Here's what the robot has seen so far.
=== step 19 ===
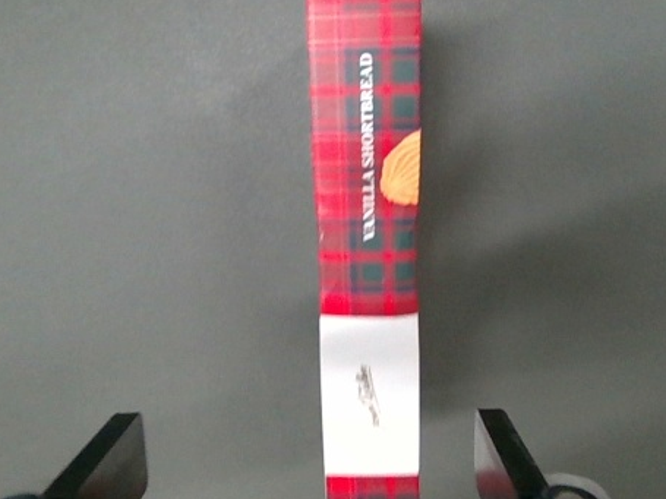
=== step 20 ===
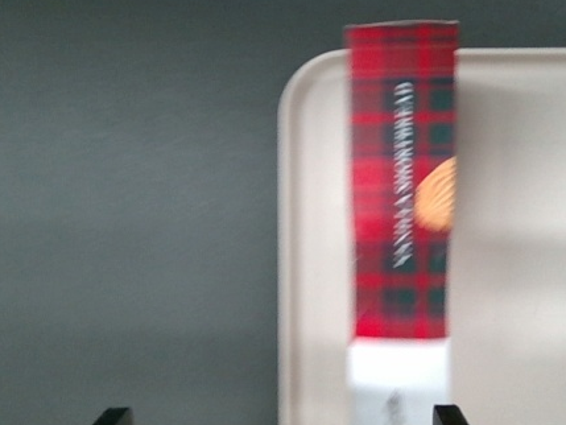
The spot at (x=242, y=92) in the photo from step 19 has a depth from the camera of 30 cm.
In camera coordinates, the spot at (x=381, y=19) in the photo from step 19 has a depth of 19 cm.
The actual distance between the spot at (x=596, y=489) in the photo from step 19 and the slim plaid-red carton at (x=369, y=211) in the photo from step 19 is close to 26 cm.
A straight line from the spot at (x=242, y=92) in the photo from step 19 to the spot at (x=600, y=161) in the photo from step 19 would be 19 cm long.
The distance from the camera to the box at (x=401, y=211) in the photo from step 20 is 21 cm.
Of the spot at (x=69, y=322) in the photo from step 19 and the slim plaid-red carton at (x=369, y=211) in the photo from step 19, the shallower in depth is the slim plaid-red carton at (x=369, y=211) in the photo from step 19.
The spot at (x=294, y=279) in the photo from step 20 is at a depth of 31 cm.
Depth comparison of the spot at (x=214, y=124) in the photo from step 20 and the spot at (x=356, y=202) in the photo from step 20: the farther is the spot at (x=214, y=124) in the photo from step 20.
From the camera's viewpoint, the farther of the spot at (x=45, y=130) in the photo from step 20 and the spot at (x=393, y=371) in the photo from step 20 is the spot at (x=45, y=130) in the photo from step 20.
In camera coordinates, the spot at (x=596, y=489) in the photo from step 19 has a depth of 35 cm.
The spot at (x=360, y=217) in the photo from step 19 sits 21 cm from the camera.
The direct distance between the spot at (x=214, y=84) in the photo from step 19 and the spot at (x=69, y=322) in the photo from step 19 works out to 17 cm.
